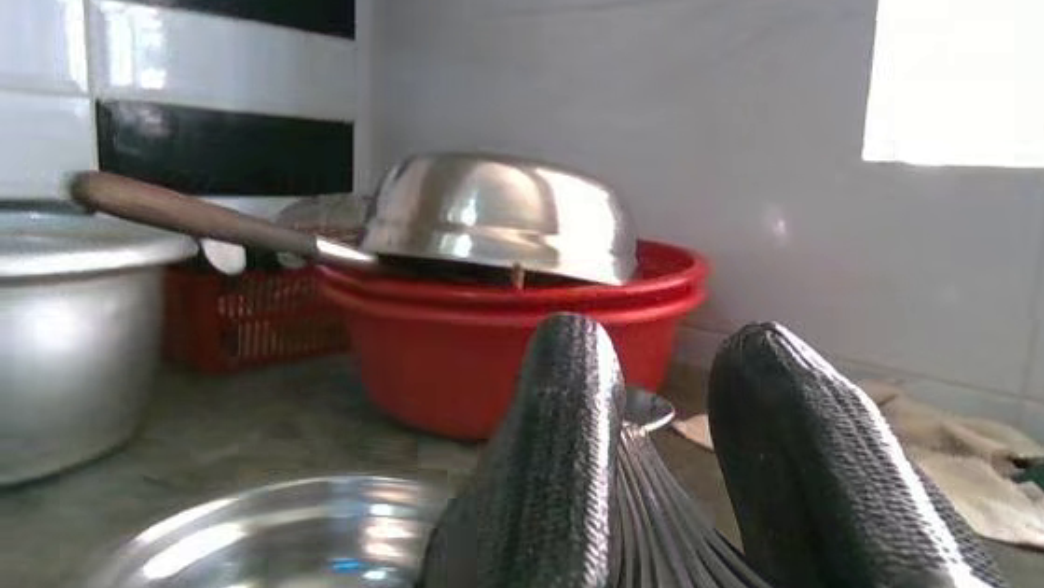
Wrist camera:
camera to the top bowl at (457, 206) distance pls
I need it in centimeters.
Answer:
49.3 cm
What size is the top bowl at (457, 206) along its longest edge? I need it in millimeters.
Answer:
177 mm
